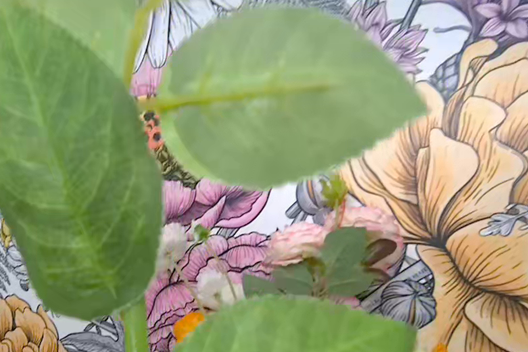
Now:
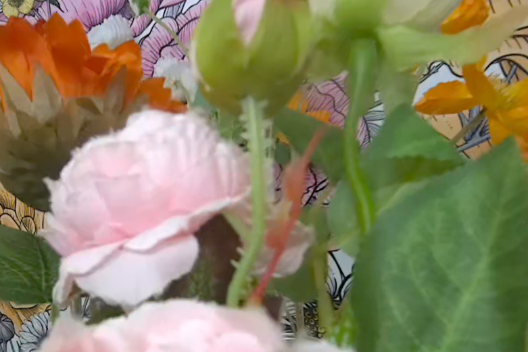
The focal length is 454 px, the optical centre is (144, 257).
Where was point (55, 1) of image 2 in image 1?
hidden
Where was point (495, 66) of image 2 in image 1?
out of view
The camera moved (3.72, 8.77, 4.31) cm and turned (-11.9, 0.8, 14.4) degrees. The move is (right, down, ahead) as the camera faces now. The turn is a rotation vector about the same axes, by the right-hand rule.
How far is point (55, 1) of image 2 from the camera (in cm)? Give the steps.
In image 1: hidden, so can't triangulate
Estimated depth ≈ 56.1 cm
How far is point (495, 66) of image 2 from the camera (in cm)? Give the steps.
In image 1: out of view, so can't triangulate
Estimated depth ≈ 41.2 cm
